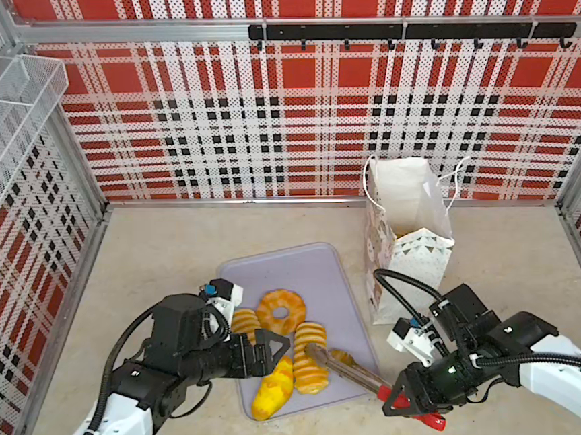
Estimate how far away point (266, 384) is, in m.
0.887
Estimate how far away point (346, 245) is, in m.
1.147
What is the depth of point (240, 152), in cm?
117.7
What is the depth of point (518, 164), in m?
1.202
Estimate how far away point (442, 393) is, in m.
0.693
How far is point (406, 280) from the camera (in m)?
0.692
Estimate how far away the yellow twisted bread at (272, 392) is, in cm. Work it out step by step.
Opposite edges: (251, 413), (293, 372)
Physical span ≈ 10.3 cm
Span in pixels = sqrt((293 - 251)^2 + (413 - 372)^2) = 59 px
Focal length ≈ 490 px
Depth = focal length * physical span / span in pixels = 490 * 10.3 / 59 = 85.5 cm
